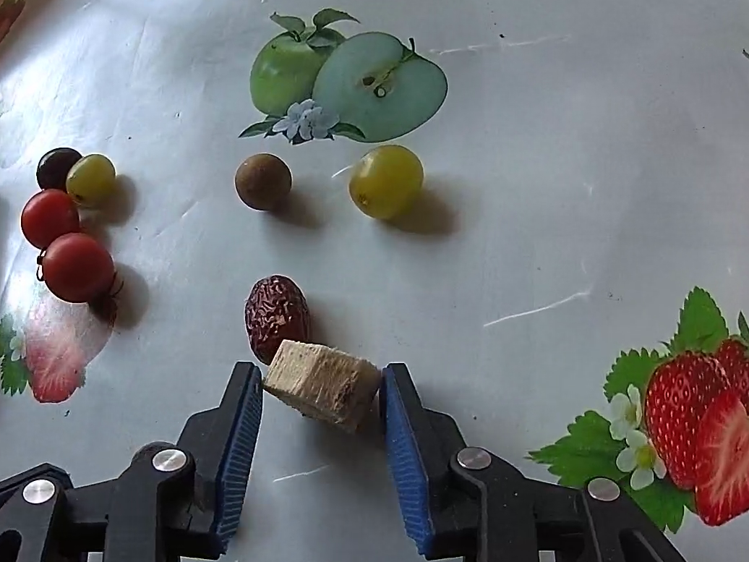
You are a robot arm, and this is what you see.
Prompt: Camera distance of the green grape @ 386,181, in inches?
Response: roughly 5.7 in

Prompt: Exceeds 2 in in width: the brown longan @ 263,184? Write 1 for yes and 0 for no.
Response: 0

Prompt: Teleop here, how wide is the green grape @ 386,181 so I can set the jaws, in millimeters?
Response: roughly 27 mm

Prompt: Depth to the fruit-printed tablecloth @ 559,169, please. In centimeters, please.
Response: roughly 14.2 cm

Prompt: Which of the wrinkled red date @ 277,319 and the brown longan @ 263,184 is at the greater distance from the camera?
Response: the brown longan

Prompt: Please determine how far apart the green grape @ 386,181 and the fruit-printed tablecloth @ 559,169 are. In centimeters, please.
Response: roughly 6.5 cm

